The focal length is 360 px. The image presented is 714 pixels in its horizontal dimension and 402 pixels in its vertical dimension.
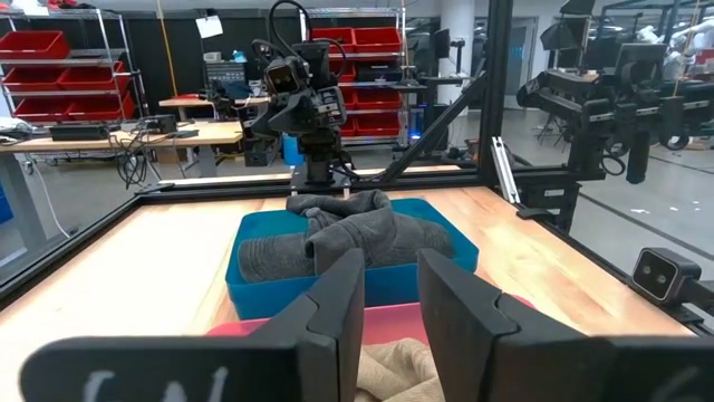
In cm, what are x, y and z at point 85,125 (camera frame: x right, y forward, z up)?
(-159.2, 207.1, 45.5)

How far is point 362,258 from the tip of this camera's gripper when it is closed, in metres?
0.014

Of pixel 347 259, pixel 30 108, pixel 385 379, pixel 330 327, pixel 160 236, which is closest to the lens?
pixel 330 327

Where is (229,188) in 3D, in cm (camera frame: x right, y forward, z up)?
(-29.5, 81.5, 3.6)

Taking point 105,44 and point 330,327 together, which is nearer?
point 330,327

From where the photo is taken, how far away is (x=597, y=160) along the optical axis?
31.92 inches

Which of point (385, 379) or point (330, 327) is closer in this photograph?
point (330, 327)

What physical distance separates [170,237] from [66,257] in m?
0.138

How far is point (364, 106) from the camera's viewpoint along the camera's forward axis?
434.1cm

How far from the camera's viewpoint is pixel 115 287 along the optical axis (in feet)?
1.501

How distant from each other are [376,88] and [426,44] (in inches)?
30.31

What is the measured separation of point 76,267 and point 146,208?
23.5cm

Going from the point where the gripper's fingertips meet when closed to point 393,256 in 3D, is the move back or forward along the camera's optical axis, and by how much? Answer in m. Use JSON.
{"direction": "forward", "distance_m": 0.272}

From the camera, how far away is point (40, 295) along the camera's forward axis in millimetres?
443

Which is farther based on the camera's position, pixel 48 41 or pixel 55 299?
pixel 48 41

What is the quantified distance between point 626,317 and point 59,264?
2.379 feet

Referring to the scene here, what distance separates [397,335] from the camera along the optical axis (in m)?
0.330

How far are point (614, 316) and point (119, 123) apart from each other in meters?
2.640

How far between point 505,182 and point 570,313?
386mm

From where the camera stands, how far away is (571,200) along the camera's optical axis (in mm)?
838

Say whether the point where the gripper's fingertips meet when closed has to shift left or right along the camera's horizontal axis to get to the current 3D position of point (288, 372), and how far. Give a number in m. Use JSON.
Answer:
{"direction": "left", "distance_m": 0.017}

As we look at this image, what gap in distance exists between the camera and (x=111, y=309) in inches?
16.26

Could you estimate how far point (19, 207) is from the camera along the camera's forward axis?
2.434 meters

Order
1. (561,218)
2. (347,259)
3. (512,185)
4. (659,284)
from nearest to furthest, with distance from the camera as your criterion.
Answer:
(347,259)
(659,284)
(512,185)
(561,218)

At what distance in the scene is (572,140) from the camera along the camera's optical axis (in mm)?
821

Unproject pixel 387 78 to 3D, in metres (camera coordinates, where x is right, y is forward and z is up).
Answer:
(0.327, 4.260, 1.481)

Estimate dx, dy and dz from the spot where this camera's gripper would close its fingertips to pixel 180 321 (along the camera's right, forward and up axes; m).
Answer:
(-0.208, 0.285, -0.109)
